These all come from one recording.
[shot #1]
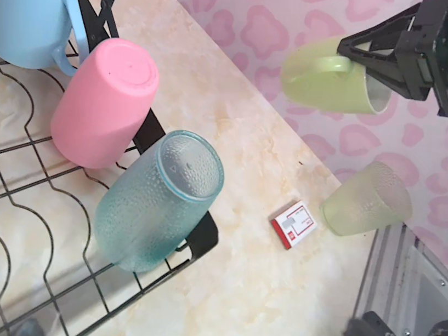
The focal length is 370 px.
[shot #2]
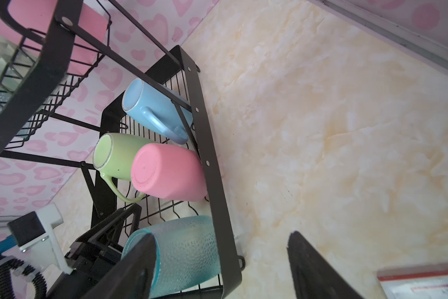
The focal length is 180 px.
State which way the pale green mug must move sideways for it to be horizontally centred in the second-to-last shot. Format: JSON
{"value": "left"}
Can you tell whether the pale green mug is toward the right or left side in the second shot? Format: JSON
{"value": "left"}
